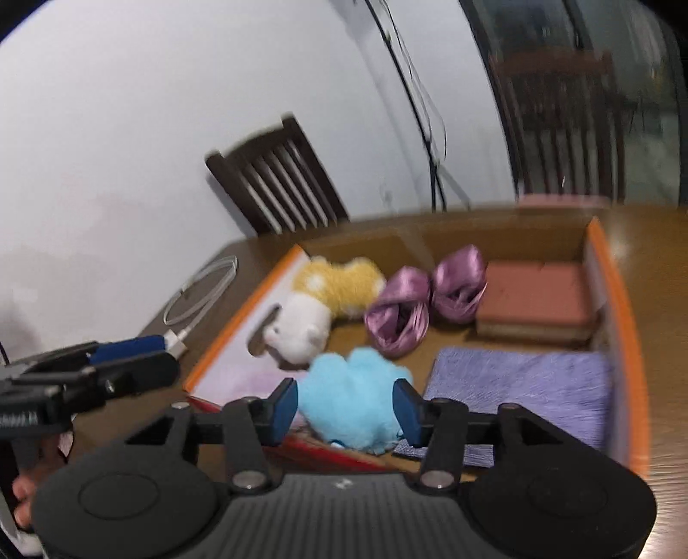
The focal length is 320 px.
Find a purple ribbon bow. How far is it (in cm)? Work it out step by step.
Location: (397, 319)
Opposite edges: (366, 329), (485, 270)
Size in pixels = √((485 − 366)² + (329 − 270)²) = 133 px
Actual size ≈ 11.2 cm
Distance = focal length × actual size / size in pixels = 320 × 11.2 / 133 = 26.9 cm
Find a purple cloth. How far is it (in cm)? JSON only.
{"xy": [564, 387], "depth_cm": 15.7}
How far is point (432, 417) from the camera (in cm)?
9.6
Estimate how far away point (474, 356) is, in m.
0.222
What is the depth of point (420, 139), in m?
1.571
